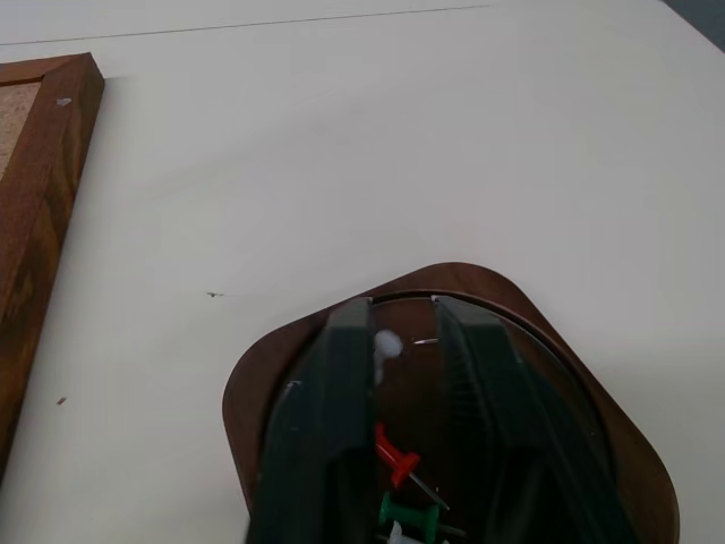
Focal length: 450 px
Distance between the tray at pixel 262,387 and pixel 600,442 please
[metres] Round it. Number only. 0.09
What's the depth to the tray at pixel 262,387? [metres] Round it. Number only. 0.12
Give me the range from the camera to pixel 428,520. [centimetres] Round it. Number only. 11
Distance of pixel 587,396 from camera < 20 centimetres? Yes.
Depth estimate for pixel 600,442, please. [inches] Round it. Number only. 4
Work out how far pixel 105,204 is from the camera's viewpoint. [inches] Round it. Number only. 7
